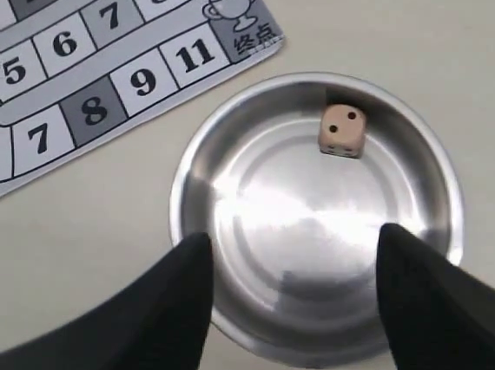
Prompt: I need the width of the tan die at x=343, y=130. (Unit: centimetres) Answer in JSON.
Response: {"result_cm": 3.0}

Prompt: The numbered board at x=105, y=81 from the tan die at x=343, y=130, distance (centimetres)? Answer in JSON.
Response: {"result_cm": 19.9}

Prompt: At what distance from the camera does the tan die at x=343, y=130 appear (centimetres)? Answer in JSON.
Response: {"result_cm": 28.3}

